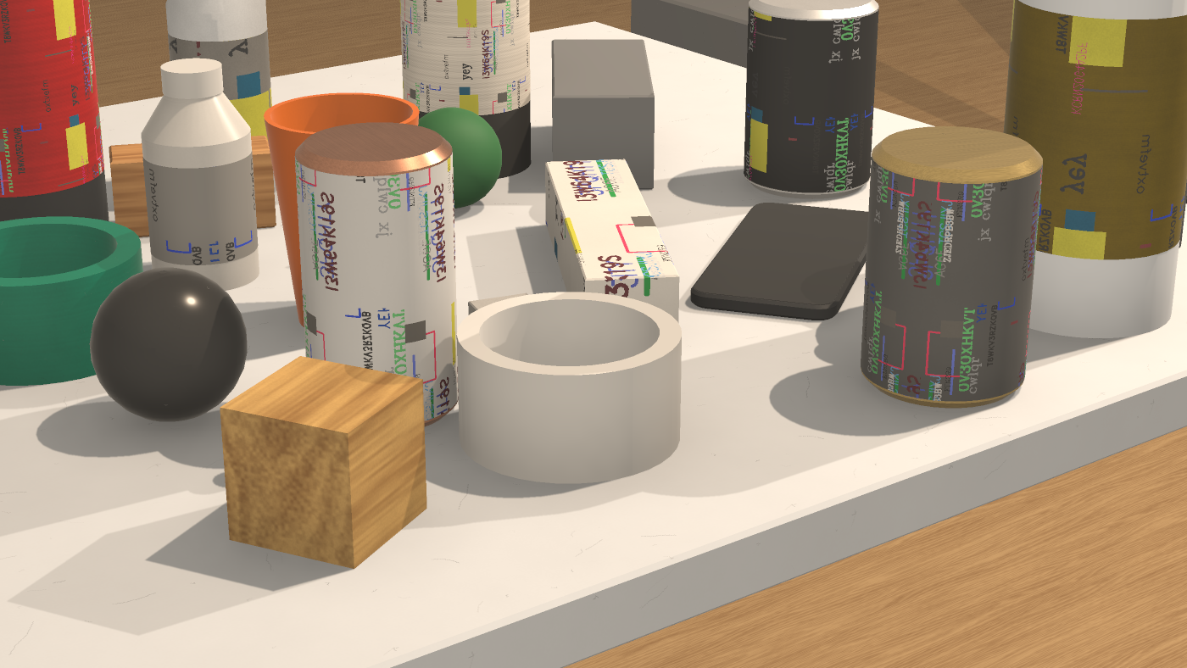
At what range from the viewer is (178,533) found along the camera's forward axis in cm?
80.3

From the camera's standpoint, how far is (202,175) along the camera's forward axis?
1025mm

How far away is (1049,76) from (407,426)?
360 millimetres

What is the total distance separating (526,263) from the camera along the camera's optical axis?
42.90 inches

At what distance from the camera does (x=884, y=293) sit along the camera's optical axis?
2.981 ft

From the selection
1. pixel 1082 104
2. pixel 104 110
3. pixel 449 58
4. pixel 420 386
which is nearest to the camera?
pixel 420 386

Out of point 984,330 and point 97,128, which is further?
point 97,128

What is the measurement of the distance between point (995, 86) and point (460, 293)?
10.230ft

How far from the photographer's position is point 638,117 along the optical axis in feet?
3.902

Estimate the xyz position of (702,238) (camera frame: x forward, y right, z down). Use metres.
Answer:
(1.126, 0.059, -0.052)

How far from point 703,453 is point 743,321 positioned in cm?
15.4

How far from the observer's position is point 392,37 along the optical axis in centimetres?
438.1

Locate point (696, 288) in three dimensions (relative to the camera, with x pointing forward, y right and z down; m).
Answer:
(1.031, 0.051, -0.023)

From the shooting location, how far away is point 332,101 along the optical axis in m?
1.010

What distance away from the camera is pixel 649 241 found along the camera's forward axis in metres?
1.011

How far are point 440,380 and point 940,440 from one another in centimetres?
21.6

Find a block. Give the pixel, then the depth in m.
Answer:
(325, 460), 0.764 m

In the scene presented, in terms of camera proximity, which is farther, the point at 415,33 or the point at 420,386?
the point at 415,33
